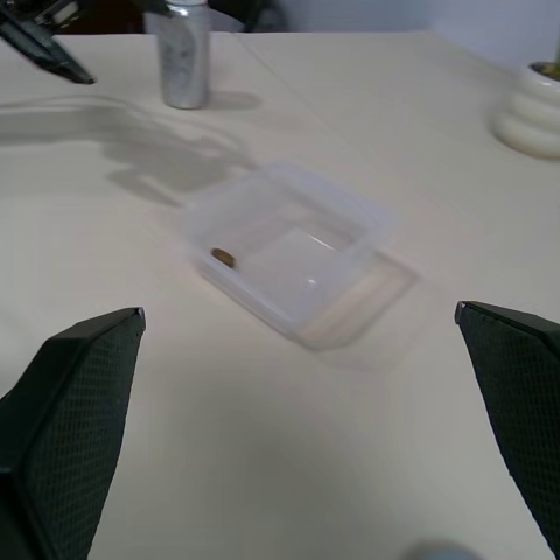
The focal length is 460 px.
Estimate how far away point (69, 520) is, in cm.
6.4
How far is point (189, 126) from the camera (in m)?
0.47
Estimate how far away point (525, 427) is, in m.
0.08
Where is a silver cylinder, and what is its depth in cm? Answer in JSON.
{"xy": [186, 29], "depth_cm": 44.9}
